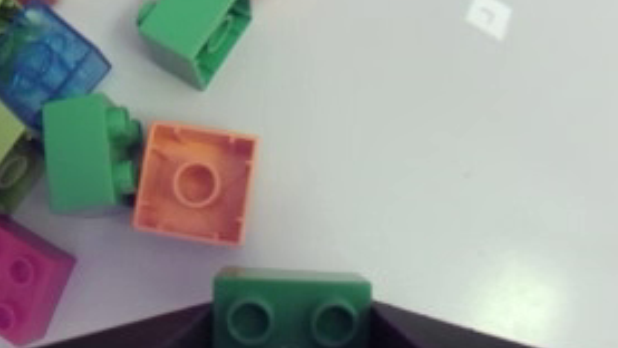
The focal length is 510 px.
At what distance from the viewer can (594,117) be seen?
0.581ft

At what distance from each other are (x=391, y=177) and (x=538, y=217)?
5.7 cm

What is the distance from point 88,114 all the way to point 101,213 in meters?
0.032

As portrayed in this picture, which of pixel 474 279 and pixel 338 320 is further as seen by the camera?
pixel 474 279

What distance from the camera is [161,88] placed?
16.3 cm

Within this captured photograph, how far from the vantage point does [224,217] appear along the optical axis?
5.44 inches

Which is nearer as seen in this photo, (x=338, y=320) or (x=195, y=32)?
(x=338, y=320)

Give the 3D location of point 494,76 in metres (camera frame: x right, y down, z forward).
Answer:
(0.068, -0.035, 0.174)

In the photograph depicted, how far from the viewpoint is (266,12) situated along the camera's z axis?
17.0 cm

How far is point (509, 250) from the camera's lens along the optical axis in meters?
0.167

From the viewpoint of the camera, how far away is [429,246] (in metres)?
0.164

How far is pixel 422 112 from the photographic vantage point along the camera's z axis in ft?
0.558

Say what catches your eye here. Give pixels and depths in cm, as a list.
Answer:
- dark green duplo brick (293, 346): 9.6 cm

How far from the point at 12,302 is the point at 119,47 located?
0.301 feet

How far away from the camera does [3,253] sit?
131mm

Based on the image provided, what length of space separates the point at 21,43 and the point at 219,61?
66 millimetres

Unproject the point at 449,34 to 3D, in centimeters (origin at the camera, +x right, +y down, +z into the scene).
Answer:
(5.1, -5.1, 17.5)

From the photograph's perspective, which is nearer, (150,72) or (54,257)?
(54,257)
